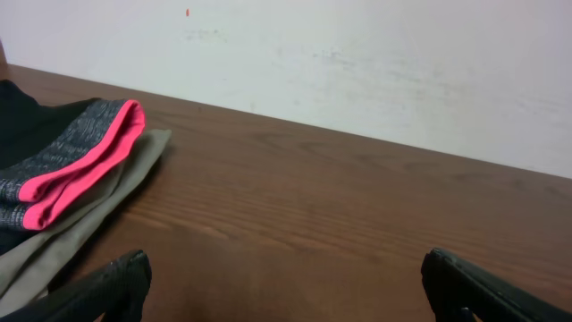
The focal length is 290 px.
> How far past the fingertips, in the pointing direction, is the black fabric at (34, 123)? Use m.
Around 0.206 m
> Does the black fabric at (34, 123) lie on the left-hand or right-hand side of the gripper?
Left
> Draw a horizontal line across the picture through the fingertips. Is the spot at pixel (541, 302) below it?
Yes
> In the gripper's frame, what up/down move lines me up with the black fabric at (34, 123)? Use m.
Down: 0.021 m
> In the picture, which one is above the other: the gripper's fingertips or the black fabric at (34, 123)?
The black fabric at (34, 123)
